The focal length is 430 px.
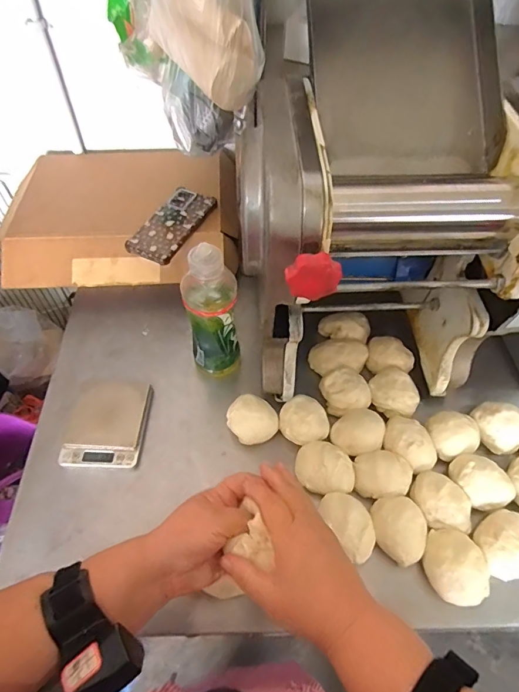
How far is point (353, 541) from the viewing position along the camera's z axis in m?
0.489

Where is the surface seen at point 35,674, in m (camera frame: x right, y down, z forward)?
(-0.158, 0.232, 0.302)

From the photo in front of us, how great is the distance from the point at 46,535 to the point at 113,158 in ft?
2.307

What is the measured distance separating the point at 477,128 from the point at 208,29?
0.940ft

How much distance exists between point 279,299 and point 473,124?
272 millimetres

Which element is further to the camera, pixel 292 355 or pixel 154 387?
pixel 154 387

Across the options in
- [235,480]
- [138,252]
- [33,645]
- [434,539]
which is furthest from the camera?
[138,252]

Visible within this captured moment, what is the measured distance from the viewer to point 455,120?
0.446 m

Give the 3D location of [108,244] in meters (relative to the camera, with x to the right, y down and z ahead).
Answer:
(-0.250, -0.169, 0.708)

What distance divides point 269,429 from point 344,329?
201 millimetres

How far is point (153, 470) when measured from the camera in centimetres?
57.9

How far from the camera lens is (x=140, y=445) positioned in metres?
0.587

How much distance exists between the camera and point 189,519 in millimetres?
364

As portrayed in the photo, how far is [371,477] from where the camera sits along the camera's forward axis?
537 mm

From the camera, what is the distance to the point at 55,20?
709 mm

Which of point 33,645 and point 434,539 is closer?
point 33,645

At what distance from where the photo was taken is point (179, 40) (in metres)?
0.453

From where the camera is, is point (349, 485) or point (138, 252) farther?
point (138, 252)

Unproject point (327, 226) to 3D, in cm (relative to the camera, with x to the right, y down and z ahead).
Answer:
(5.6, -9.8, 35.2)

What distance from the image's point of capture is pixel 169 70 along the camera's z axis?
0.638 m

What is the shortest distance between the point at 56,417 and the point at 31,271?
0.238m

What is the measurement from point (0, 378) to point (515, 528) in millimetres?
858

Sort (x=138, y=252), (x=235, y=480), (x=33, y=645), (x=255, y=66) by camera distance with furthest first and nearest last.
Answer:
1. (x=138, y=252)
2. (x=255, y=66)
3. (x=235, y=480)
4. (x=33, y=645)
